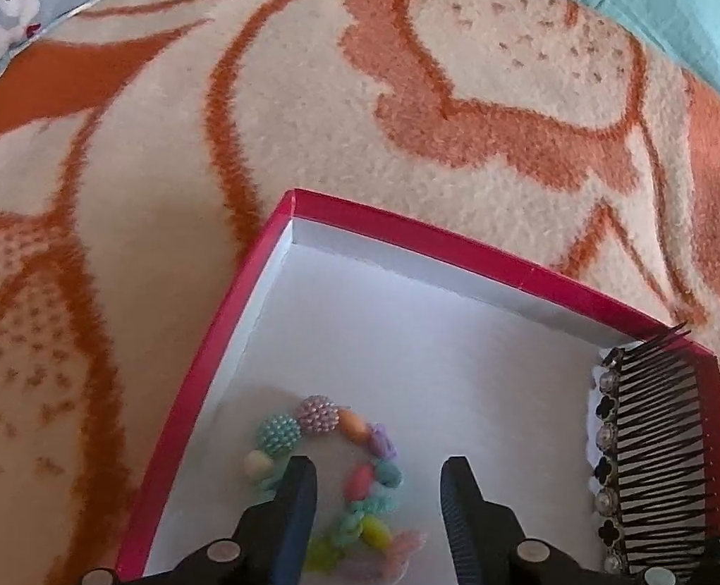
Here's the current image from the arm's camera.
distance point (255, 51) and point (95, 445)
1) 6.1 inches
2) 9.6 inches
2) 9.6 inches
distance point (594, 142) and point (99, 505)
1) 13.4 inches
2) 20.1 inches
1) 13.4 inches
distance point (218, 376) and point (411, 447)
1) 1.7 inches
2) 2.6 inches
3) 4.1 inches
2) 2.6 inches
